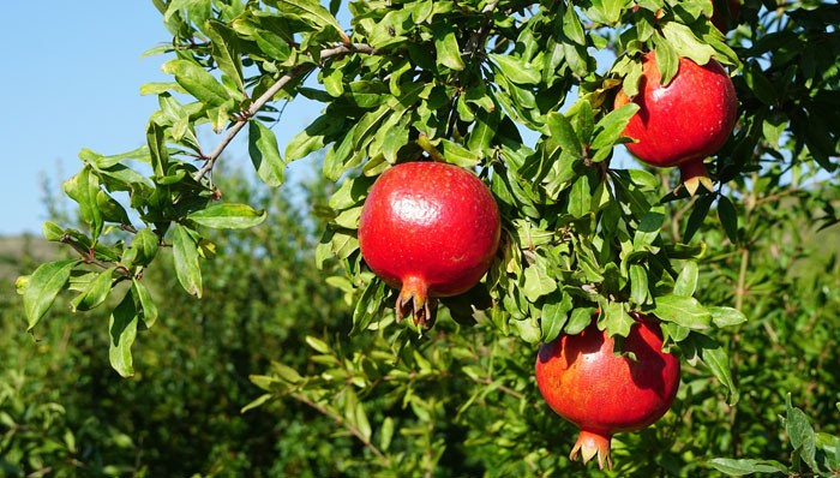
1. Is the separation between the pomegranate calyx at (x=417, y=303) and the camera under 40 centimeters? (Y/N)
N
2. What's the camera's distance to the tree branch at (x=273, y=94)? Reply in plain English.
About 91.8 centimeters.
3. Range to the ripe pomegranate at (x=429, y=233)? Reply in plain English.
It's roughly 84.2 centimeters from the lens.
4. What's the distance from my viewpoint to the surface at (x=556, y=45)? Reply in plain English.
95.6 centimeters from the camera.
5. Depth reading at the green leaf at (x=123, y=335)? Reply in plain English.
88.3 centimeters or so.
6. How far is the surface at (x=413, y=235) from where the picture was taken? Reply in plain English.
84.3 centimeters or so.
